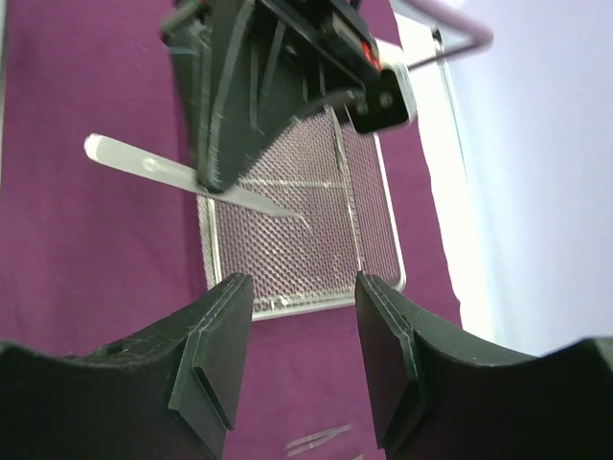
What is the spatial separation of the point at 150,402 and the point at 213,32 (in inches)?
5.69

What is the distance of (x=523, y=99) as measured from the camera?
2.204 feet

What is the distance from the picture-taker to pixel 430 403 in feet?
0.21

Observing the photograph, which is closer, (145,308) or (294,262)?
(145,308)

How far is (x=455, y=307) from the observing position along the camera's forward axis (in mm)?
623

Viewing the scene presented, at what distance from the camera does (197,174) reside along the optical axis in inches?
5.79

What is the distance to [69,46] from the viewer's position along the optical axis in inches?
16.24

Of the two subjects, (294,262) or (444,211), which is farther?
(444,211)

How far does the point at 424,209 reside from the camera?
2.118 feet

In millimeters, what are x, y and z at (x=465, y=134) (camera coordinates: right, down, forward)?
(330, -192, 767)

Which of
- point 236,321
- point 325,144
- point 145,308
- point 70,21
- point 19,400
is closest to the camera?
point 19,400

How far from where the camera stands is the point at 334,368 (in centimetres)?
48.1

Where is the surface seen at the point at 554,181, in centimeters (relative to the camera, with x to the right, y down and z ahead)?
(41.4, -7.8, 62.0)

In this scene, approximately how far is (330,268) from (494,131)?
1.499ft

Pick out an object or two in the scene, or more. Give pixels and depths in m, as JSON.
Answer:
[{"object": "thin steel forceps", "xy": [163, 173], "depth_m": 0.135}]

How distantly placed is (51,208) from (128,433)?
0.39 metres

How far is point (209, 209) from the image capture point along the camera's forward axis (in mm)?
445

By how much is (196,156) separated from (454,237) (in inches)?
24.14
